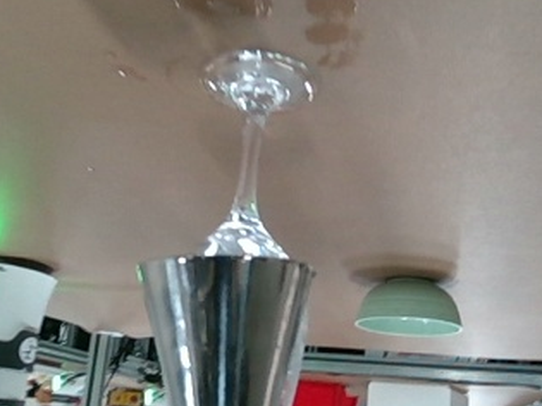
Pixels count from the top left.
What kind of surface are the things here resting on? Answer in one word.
Table
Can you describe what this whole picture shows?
The view appears upside down, showing a pale brownish surface with a clear stemmed glass and a shiny metal cup overlapping its bowl. A light green bowl sits to one side, and part of a white container with dark markings shows at the other. Beyond the surface's edge is a cluttered background with metal framing and some red and white items.
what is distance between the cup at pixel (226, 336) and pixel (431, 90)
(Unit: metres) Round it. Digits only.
0.30
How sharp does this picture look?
Somewhat soft and grainy
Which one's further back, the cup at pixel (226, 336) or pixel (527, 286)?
pixel (527, 286)
